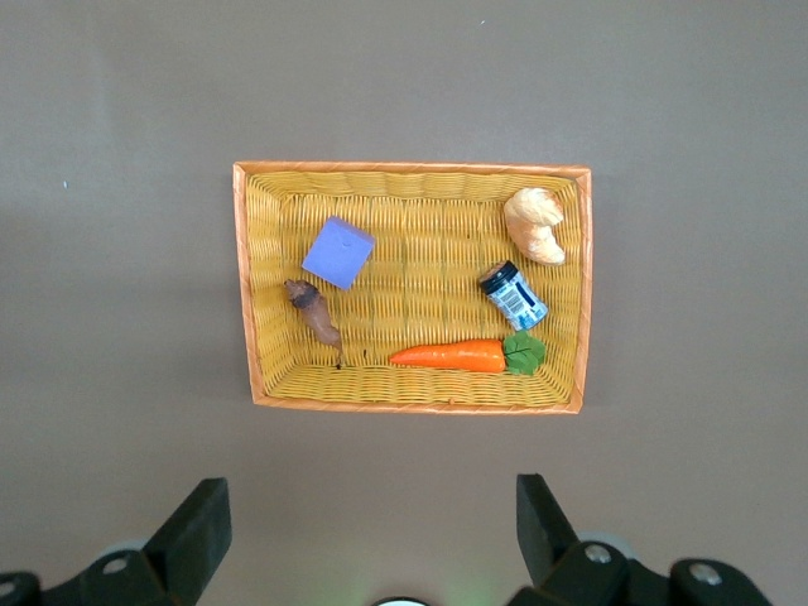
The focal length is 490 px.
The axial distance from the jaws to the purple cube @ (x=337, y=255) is 39.5 centimetres.
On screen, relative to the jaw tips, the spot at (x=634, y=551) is lower.
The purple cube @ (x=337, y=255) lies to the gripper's left.
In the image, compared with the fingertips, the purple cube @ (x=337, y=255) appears higher.
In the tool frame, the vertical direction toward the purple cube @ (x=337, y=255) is up.
